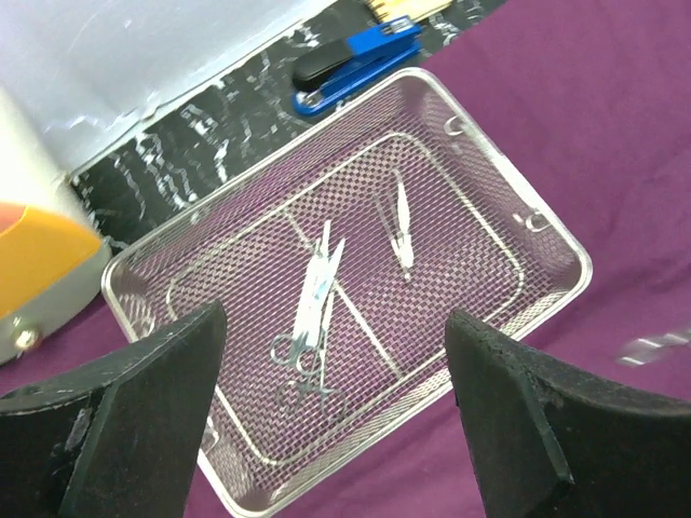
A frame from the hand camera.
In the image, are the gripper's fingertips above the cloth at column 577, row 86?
no
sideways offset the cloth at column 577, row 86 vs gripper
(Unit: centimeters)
right by 25.5 cm
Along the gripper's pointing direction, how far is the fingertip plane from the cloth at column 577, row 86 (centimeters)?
35.1 cm
